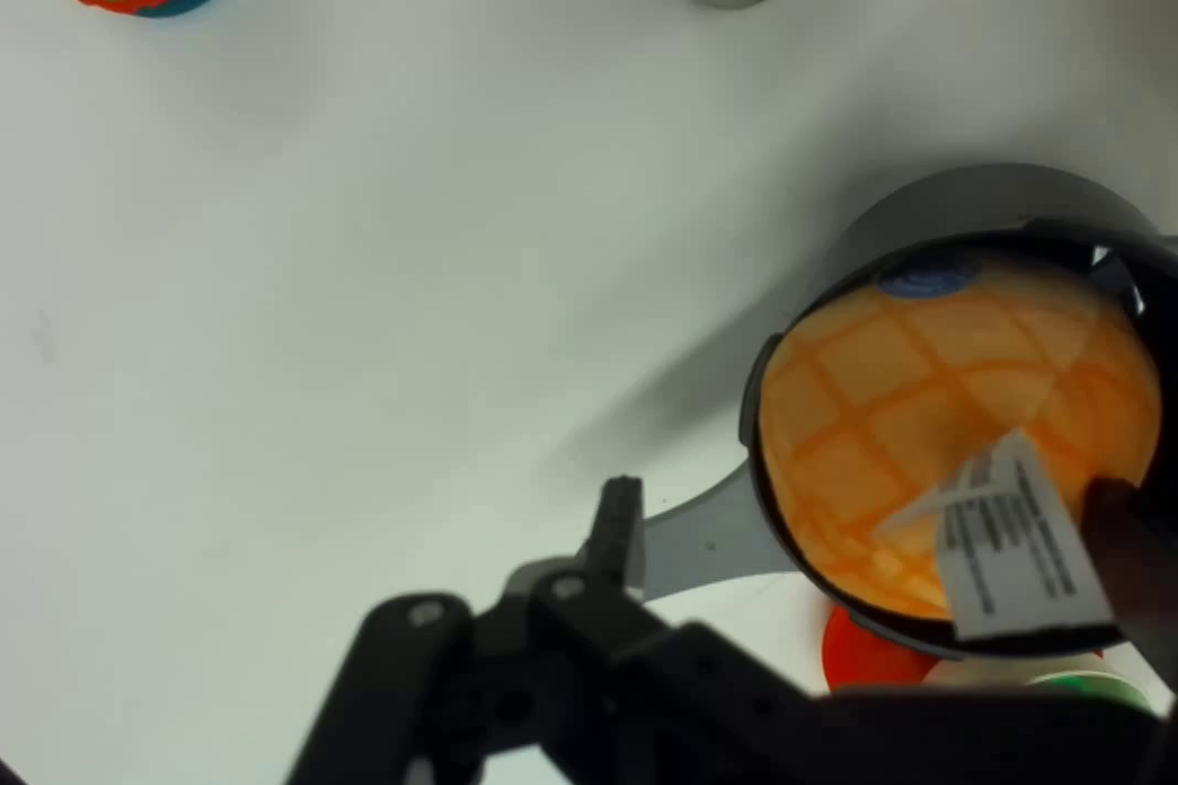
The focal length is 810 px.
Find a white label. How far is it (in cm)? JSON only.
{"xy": [1011, 555], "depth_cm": 11.7}
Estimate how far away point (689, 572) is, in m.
0.236
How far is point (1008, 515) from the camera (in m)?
0.121
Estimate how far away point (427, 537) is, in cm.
34.0
